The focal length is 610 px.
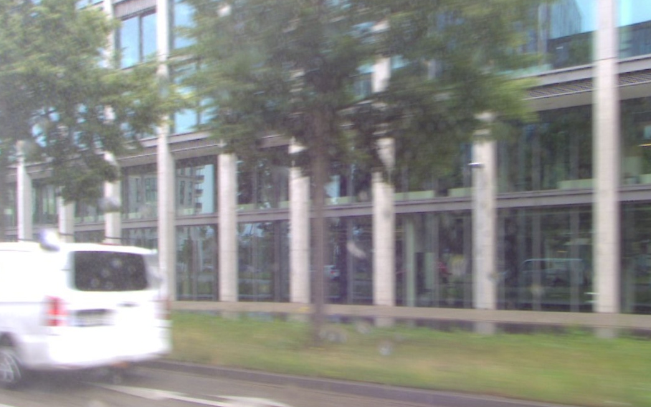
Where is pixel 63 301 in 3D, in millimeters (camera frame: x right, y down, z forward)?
(-3105, 1123, 7255)

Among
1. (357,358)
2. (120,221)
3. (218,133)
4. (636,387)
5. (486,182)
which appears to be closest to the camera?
(636,387)

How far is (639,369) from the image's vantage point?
28.1 feet

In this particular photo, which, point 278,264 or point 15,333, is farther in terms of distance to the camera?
point 278,264

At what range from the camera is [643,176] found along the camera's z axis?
1175 inches

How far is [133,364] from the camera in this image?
24.6ft

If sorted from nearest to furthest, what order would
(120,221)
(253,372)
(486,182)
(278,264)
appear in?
(253,372) < (486,182) < (278,264) < (120,221)

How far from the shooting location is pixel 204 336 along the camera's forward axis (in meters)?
12.8

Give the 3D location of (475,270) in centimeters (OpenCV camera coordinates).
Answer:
(492, 212, 1991)

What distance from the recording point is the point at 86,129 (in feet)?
53.0

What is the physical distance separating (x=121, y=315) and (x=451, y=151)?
7.12 meters

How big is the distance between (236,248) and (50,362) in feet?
62.8

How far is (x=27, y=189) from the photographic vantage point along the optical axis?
34.6 metres

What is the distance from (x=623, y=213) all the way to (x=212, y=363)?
16794 mm

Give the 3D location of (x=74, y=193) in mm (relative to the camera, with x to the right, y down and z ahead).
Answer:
(-6815, -248, 16876)

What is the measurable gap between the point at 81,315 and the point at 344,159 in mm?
7004

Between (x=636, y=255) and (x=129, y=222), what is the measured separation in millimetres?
24022

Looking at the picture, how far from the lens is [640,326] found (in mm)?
15020

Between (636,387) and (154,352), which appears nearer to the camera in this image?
(636,387)

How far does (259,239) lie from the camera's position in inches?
1088

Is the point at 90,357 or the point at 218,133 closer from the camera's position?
the point at 90,357

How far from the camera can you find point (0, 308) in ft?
26.0

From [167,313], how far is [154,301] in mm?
282
